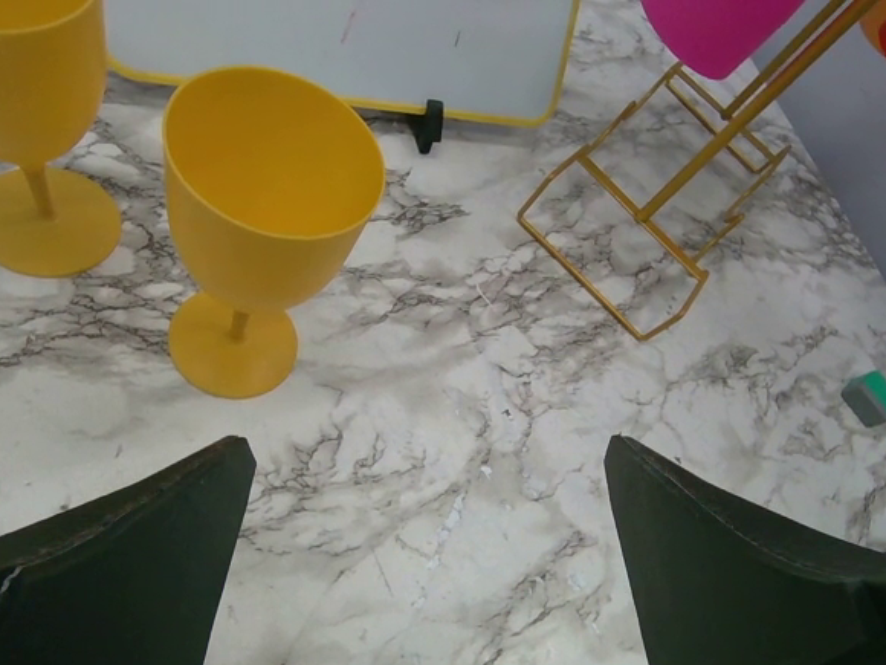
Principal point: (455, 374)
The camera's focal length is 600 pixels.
How many cm is the yellow goblet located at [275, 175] from the camera along each axis? The axes are x right, y down, z forward; give signed x, y, z.
Answer: -8.4, -9.3, 27.8
